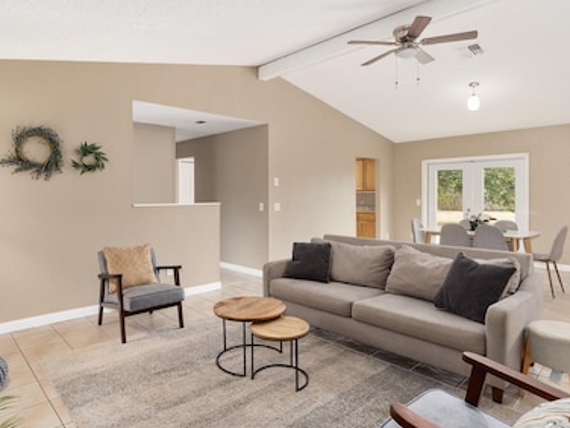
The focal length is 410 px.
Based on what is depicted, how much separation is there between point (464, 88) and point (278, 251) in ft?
11.8

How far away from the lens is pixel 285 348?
3.47m

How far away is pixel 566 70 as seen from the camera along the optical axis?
5.00 meters

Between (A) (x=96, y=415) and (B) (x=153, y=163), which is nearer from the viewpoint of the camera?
(A) (x=96, y=415)

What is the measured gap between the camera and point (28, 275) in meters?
3.97

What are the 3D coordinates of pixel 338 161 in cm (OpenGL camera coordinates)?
(95, 94, -727)

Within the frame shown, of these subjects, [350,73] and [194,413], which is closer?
[194,413]

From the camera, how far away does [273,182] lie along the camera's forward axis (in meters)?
6.21

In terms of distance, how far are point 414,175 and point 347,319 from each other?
19.0ft

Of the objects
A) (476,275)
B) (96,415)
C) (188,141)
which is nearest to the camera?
(96,415)

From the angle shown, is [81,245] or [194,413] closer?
[194,413]

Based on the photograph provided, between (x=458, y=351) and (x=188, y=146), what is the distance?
6.18m

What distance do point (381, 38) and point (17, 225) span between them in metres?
4.05

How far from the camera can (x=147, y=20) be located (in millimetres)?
3175

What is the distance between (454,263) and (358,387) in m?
1.15

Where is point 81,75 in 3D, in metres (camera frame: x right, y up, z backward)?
(-2.13, 1.45, -4.16)

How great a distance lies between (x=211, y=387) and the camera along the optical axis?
2.76 m

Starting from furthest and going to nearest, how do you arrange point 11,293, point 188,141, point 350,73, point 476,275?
1. point 188,141
2. point 350,73
3. point 11,293
4. point 476,275

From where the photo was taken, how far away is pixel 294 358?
308 cm

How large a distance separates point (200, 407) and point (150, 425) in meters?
0.31

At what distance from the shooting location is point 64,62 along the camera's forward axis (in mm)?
4036

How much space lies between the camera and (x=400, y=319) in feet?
9.78

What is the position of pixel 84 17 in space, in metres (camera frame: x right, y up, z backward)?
(-1.50, 1.46, -2.95)
